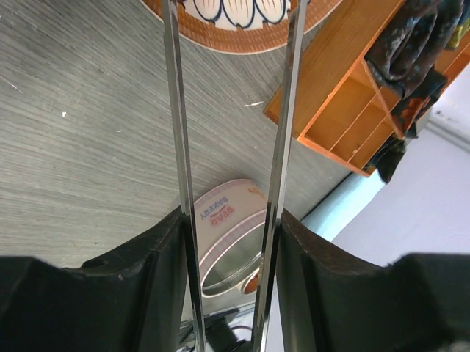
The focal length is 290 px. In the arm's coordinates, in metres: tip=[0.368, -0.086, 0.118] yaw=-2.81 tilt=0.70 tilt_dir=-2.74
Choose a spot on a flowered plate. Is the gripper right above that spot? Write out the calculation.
Flowered plate: at (225, 26)
Going straight down, the gripper lands at: (138, 117)
Error right in the picture ≈ 0.053 m
Error up in the picture ≈ 0.058 m
Picture right, in the arm's axes = (cos(yaw), sin(yaw)) = (cos(-2.81), sin(-2.81)) = (-0.946, -0.326)
Picture up, in the arm's axes = (-sin(yaw), cos(yaw)) = (0.326, -0.946)
Move = error right * picture right + error up * picture up = 0.053 * (-0.946, -0.326) + 0.058 * (0.326, -0.946) = (-0.031, -0.072) m
Target = tip + move = (0.368, -0.086) + (-0.031, -0.072) = (0.337, -0.158) m
Distance to move = sqrt((-0.031)^2 + (-0.072)^2) = 0.078 m
Lined up (within 0.02 m)? 0.078 >= 0.02, so no
